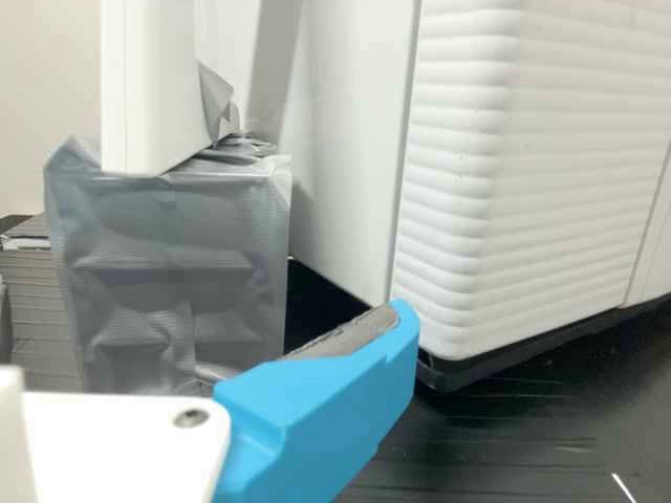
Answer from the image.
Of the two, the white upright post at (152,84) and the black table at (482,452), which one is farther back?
That would be the black table.
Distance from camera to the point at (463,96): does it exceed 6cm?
yes
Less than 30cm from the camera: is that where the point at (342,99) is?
yes
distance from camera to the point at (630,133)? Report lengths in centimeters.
It's 19.2cm away.
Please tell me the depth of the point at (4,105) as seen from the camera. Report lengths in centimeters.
The point at (4,105) sits about 57.2cm away.
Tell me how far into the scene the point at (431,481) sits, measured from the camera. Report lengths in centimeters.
It's about 18.2cm away.
